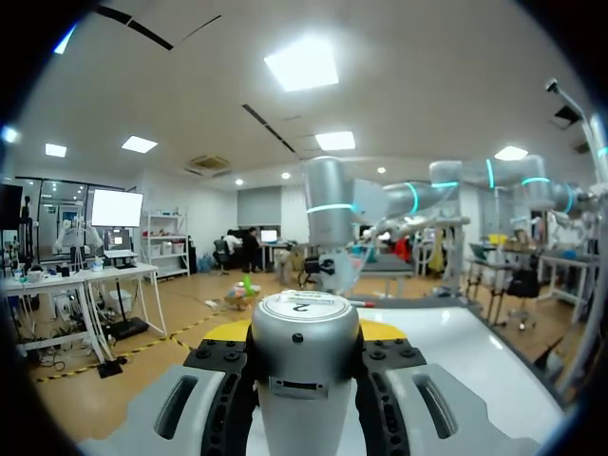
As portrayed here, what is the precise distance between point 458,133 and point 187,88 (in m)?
3.837

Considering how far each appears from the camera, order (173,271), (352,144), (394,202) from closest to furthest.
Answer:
(394,202), (352,144), (173,271)

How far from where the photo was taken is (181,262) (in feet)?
14.074

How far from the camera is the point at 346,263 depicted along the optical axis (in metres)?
0.410

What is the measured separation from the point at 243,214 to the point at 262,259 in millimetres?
1446

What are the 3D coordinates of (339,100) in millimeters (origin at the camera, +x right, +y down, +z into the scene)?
(377, -1633, 2029)

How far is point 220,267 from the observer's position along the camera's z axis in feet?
16.648

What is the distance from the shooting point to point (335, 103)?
209.3 cm

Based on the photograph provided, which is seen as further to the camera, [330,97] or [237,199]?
[237,199]

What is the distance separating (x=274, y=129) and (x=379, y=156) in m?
2.191

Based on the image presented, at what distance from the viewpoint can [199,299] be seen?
271.0 centimetres

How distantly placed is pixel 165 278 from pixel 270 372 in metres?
4.803

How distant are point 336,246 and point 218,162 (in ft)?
14.046

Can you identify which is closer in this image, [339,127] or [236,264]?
[339,127]

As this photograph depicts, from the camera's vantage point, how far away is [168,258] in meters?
3.912

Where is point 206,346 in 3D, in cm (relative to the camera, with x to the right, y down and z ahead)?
(-4.5, 4.9, 7.0)

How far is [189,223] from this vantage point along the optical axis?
452.4 cm

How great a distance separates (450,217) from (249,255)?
4575mm

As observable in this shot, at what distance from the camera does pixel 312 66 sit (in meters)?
1.373

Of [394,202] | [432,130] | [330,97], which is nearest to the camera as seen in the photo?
[394,202]

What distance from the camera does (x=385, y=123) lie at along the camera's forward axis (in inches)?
97.28

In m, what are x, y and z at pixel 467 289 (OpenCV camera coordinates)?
(2.055, 0.704, 1.927)

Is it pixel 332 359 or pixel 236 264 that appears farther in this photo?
pixel 236 264
